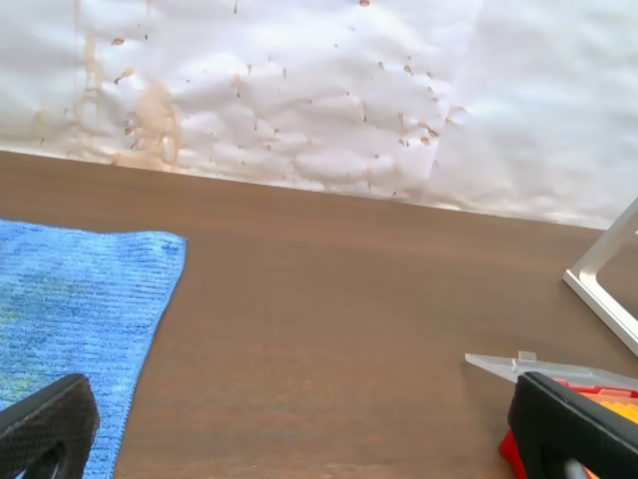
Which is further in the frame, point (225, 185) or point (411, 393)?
point (225, 185)

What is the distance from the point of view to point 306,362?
338 millimetres

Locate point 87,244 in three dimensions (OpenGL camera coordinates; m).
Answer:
(-0.227, -0.005, -0.407)

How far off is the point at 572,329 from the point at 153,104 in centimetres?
55.5

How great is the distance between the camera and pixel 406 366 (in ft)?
1.173

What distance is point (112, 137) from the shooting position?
564mm

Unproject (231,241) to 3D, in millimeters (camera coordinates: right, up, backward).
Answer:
(-96, -2, -468)

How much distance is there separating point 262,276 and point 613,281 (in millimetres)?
453

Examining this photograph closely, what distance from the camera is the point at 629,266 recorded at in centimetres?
61.3

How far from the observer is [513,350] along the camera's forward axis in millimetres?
405

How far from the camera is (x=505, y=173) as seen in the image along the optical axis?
66.2 centimetres

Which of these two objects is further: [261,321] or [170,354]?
[261,321]

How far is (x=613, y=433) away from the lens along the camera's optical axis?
69mm

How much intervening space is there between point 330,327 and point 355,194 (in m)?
0.308

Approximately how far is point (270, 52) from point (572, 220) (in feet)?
1.768

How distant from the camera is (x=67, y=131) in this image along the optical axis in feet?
1.811

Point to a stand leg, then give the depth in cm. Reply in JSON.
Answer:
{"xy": [628, 323], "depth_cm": 45.6}
